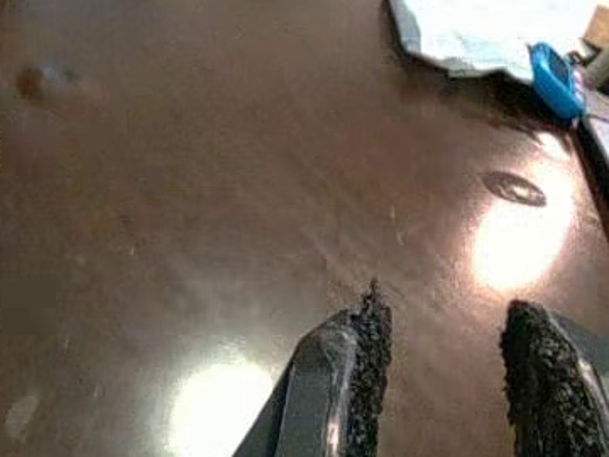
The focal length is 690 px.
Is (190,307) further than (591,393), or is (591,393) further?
(190,307)

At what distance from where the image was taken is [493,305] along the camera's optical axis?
1.027 ft

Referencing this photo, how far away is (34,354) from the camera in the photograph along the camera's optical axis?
0.234 metres

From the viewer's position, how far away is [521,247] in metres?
0.355

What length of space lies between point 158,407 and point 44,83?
0.608 feet

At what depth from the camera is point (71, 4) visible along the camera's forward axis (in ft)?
1.321

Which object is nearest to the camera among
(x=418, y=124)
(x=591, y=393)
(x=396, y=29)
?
(x=591, y=393)

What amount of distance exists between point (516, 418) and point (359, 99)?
336mm

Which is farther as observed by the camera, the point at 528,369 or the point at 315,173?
the point at 315,173

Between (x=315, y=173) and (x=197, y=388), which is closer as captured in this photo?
(x=197, y=388)

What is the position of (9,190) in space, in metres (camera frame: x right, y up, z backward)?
(-0.116, 0.015, -0.286)

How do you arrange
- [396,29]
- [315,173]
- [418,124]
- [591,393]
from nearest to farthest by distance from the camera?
[591,393], [315,173], [418,124], [396,29]

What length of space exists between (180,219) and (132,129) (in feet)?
0.205

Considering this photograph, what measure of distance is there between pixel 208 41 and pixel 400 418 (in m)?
0.264

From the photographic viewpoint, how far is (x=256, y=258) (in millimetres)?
296

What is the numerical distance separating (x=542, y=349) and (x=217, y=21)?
0.386 meters

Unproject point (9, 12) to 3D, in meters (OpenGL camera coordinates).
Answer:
(-0.152, 0.112, -0.377)

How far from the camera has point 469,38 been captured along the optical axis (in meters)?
0.465

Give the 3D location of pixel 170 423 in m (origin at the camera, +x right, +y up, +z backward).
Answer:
(-0.043, -0.064, -0.228)

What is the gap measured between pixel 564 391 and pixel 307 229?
0.789 feet

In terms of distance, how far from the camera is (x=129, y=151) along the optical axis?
1.064 feet

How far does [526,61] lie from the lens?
46.9 centimetres

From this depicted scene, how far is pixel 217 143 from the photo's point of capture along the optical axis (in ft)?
1.140
